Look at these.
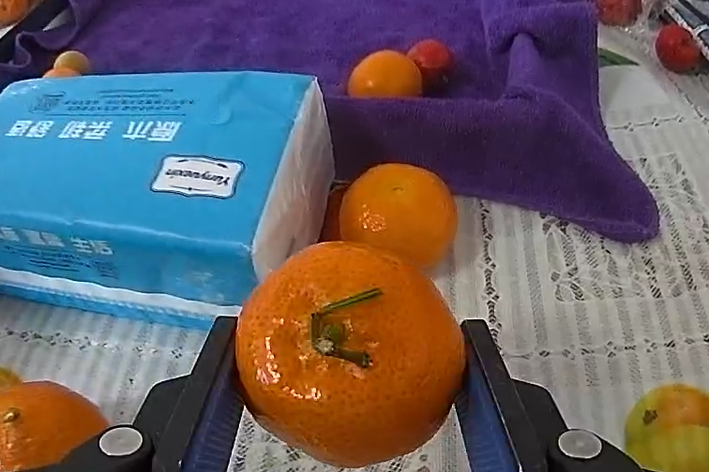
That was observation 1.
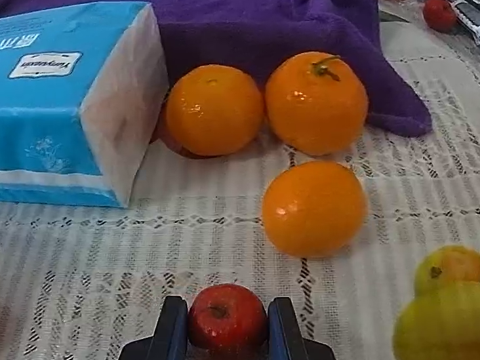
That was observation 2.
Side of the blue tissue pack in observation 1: left.
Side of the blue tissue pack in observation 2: left.
